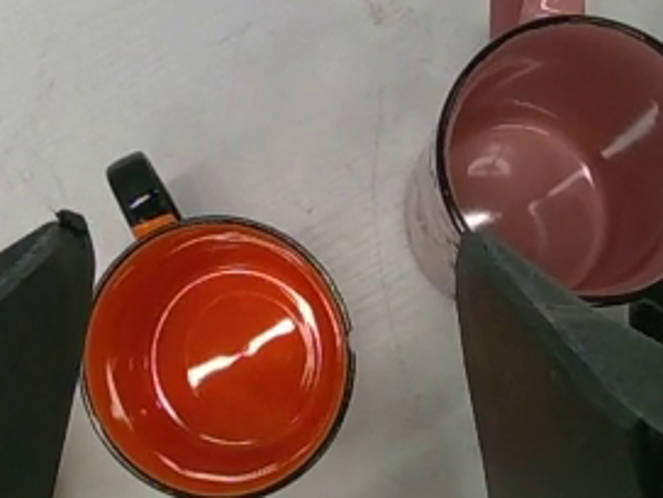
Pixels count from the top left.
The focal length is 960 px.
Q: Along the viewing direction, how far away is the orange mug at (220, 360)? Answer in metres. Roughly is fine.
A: about 0.38 metres
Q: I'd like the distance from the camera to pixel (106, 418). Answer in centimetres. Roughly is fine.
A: about 31 centimetres
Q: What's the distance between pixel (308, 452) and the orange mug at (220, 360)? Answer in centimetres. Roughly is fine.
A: about 9 centimetres
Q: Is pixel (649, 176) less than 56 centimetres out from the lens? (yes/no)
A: yes
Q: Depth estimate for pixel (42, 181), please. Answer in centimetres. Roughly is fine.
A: about 40 centimetres
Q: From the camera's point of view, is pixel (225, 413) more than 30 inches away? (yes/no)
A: no
